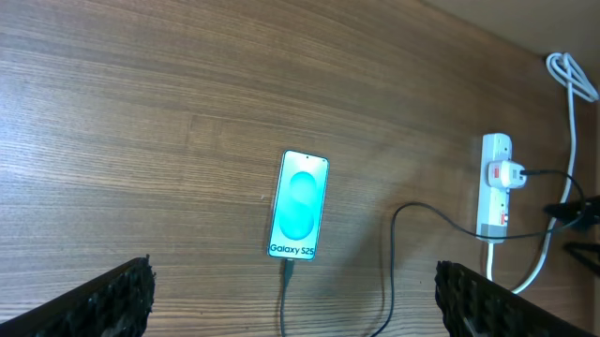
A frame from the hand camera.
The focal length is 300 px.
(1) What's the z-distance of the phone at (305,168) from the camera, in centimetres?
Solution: ~42.5 centimetres
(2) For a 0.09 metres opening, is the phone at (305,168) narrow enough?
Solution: yes
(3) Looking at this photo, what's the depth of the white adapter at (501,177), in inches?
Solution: ~20.9 inches
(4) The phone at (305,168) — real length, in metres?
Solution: ~0.142 metres
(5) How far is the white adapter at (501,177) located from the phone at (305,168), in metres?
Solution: ~0.363 metres
